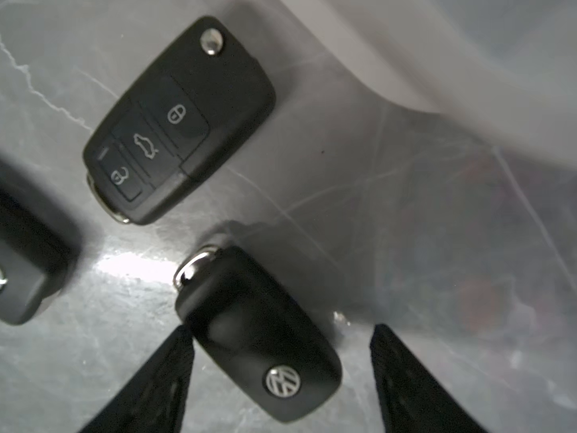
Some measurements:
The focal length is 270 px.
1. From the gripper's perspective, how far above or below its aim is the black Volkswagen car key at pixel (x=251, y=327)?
up 0.4 inches
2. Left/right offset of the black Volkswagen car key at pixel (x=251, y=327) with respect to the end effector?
left 0.3 inches
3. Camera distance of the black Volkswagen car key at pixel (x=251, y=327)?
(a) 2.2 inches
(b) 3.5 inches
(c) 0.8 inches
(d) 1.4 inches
b
